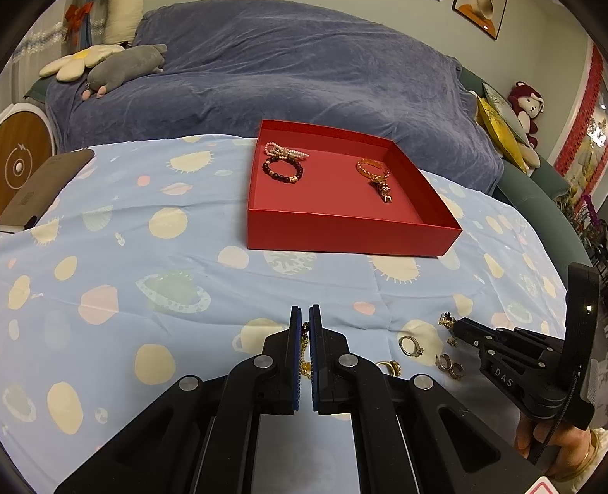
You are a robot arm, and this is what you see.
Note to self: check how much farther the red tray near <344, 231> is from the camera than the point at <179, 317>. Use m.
Roughly 0.057 m farther from the camera.
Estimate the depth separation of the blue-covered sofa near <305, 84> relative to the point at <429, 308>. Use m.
That's about 0.586 m.
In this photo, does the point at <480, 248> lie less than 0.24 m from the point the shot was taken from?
No.
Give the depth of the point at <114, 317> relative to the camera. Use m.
Somewhere near 0.150 m.
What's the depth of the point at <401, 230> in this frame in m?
I'd estimate 0.230 m.
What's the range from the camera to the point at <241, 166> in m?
That's 0.326 m.
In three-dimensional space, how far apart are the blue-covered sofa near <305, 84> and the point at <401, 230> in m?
That's roughly 0.866 m.
